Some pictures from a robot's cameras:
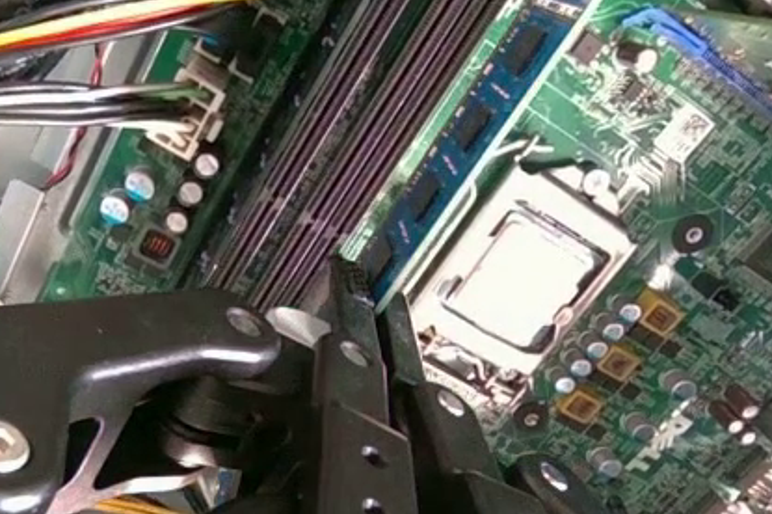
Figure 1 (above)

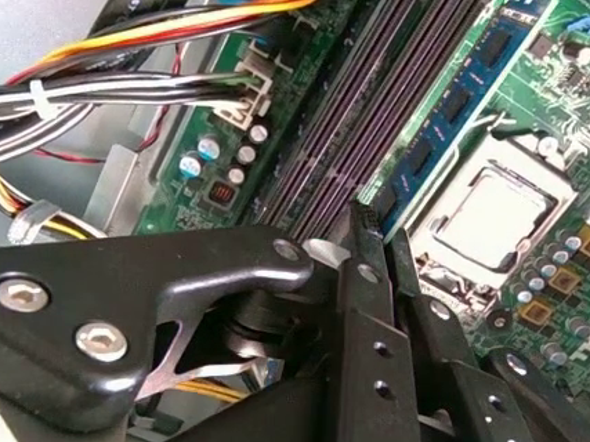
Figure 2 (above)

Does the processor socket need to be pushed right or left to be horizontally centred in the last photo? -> left
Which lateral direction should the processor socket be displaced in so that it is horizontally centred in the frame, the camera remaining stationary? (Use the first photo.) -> left
